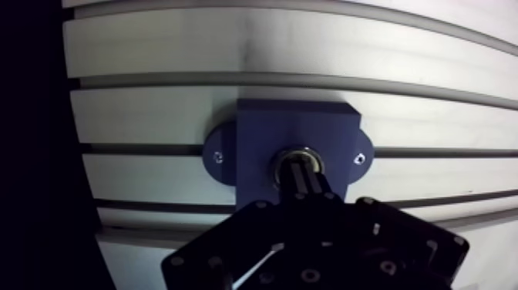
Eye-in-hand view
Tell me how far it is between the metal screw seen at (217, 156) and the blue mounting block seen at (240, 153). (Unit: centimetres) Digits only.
2.4

